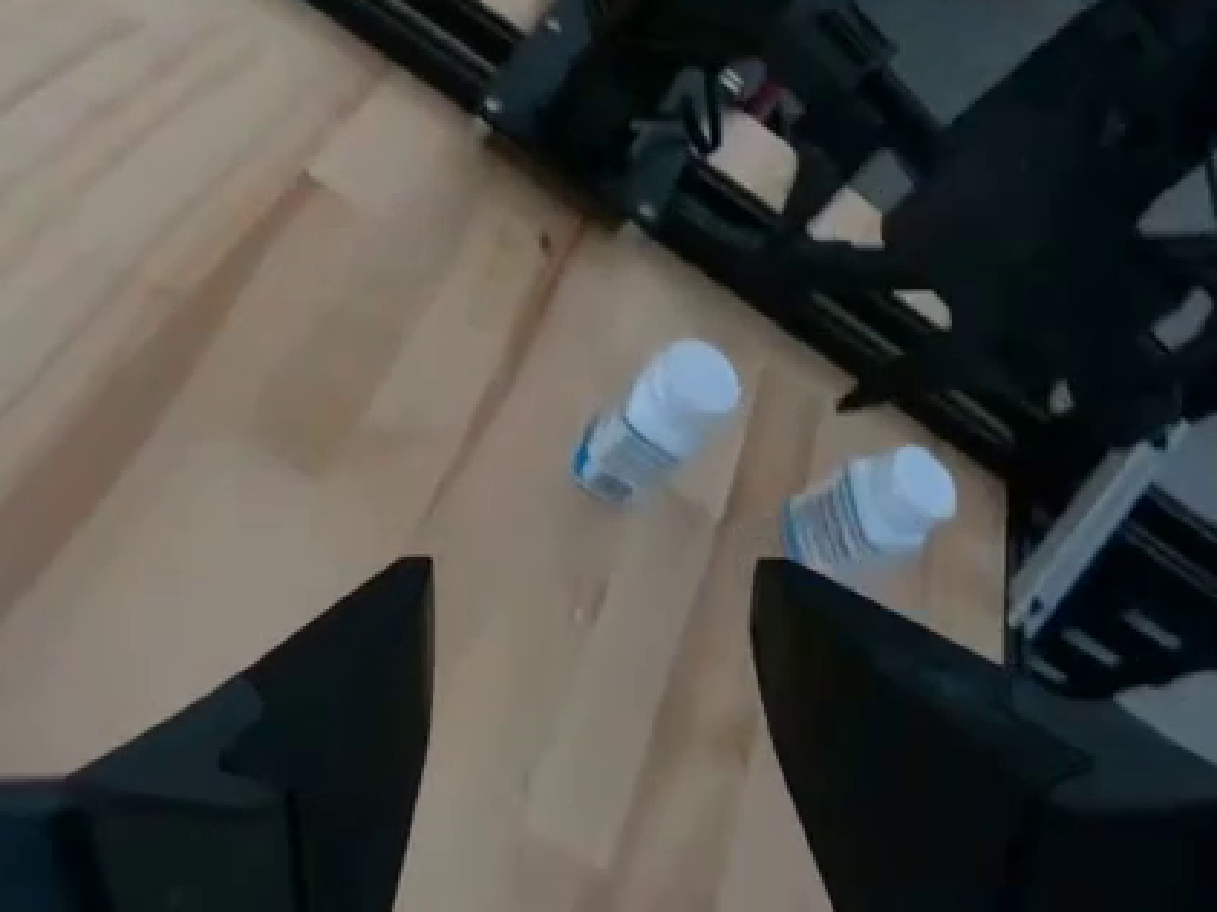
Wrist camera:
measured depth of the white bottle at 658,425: 412 millimeters.
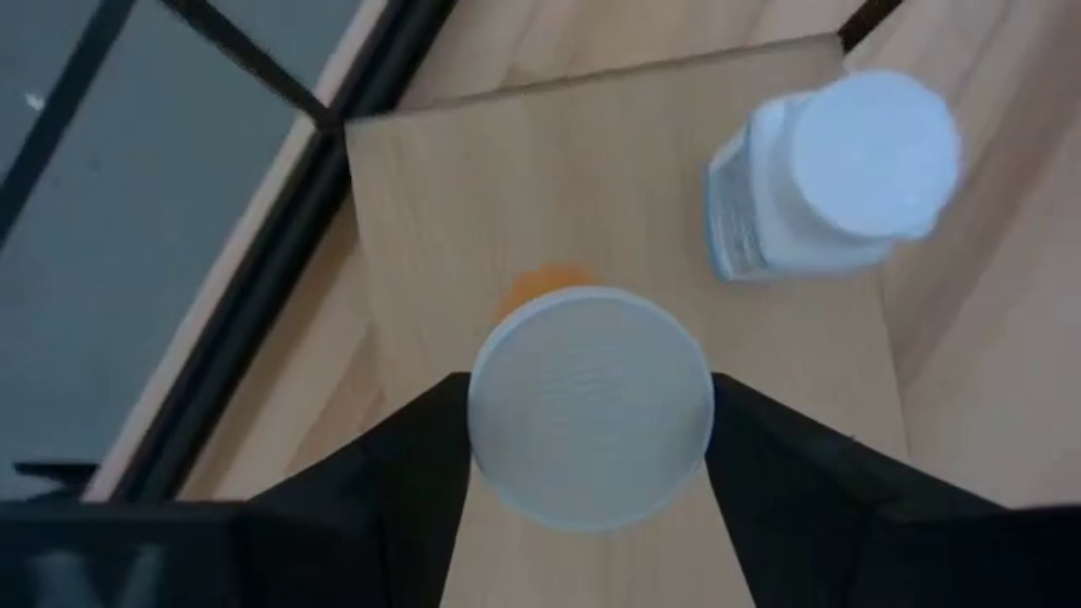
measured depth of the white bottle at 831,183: 124 millimeters.
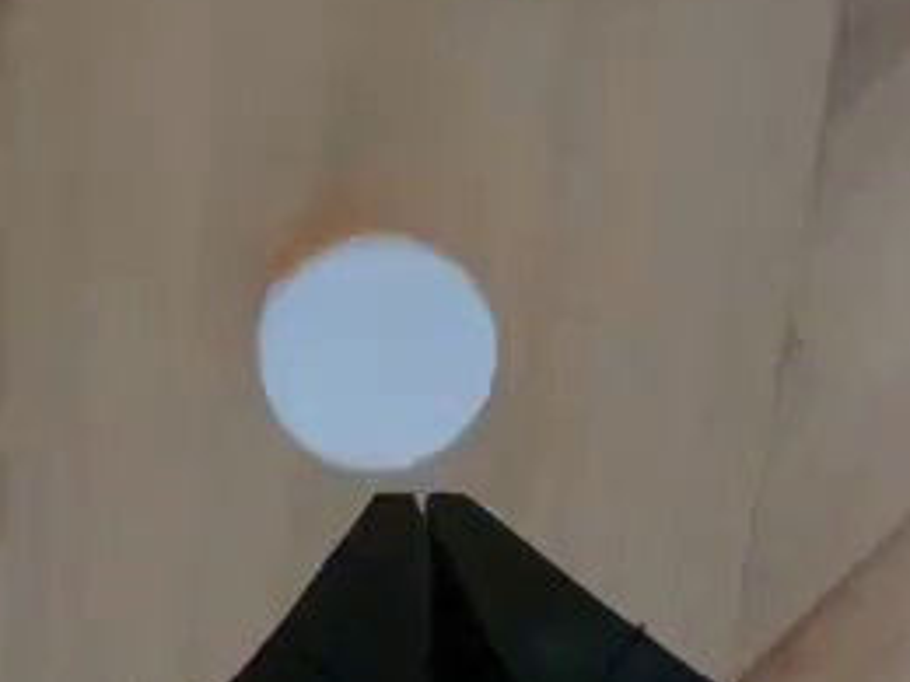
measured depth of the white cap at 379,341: 211 millimeters.
